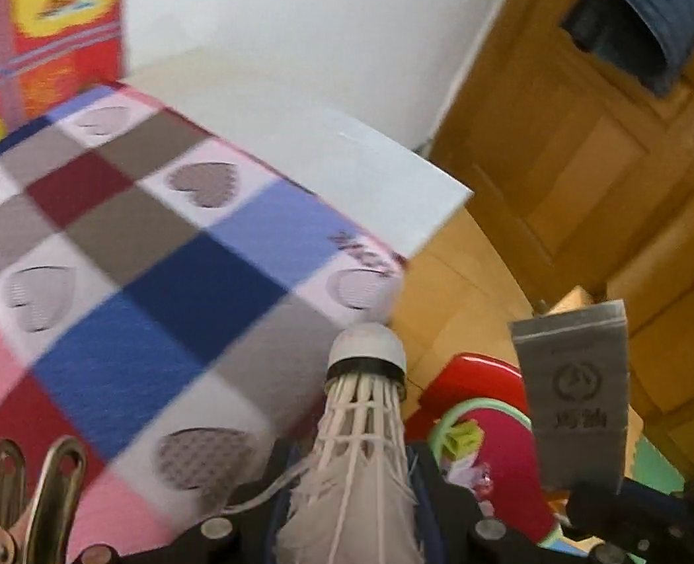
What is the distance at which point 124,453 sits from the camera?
166 mm

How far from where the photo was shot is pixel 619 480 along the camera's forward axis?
0.387ft

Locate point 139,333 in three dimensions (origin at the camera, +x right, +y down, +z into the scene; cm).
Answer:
(-11.7, 2.6, 20.7)

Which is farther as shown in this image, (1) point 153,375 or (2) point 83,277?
(2) point 83,277

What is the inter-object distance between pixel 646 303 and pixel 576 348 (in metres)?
1.520

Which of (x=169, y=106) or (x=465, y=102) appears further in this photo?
(x=465, y=102)

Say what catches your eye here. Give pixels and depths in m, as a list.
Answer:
- white feather shuttlecock (362, 451): 0.095 m

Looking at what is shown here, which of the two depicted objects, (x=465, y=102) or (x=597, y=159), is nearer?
(x=597, y=159)

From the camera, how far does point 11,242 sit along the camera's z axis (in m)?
0.219

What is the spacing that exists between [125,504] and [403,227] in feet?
0.887

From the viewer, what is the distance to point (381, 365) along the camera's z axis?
12.0 centimetres

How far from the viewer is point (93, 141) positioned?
0.989ft

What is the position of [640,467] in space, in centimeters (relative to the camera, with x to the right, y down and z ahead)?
(114.1, 65.7, 112.9)

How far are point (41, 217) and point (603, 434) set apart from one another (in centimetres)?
35.7

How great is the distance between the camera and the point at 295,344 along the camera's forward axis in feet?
0.754

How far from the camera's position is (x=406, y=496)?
88mm

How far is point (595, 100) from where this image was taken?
3.386ft

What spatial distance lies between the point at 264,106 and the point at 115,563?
1.332ft
